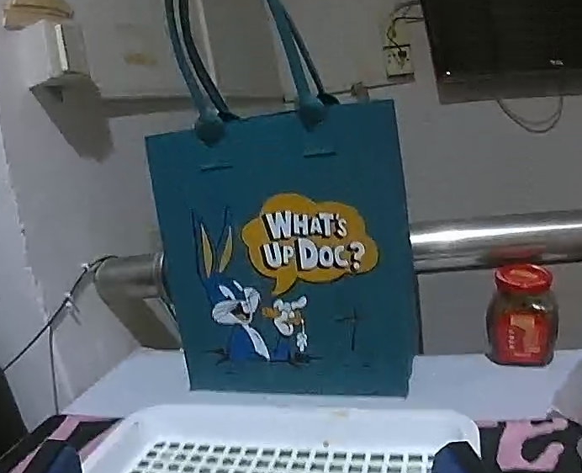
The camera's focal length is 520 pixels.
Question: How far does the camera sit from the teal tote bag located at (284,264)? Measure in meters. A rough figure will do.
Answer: Roughly 0.54 meters.

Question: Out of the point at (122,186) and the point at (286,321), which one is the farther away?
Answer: My answer is the point at (122,186).

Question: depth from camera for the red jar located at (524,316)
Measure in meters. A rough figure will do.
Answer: Depth: 0.50 meters.

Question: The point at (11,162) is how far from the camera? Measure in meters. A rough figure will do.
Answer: I'd say 0.56 meters.

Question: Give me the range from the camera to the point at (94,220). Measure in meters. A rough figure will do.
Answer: It's about 0.71 meters away.

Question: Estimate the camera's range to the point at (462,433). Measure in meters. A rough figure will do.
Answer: Depth: 0.37 meters.

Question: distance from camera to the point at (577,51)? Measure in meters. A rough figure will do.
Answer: It's roughly 1.33 meters from the lens.

